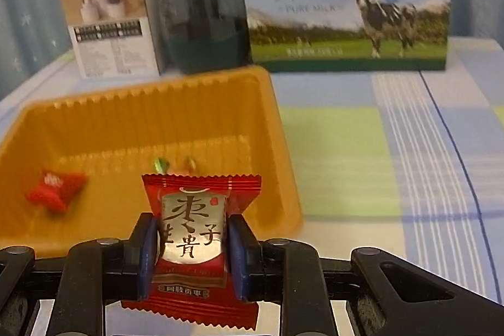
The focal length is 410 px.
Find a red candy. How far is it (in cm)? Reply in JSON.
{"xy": [56, 188], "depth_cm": 37.6}
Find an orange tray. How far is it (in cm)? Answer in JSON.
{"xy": [220, 121], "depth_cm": 42.6}
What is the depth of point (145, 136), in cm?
44.1
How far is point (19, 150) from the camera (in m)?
0.40
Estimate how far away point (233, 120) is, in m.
0.42
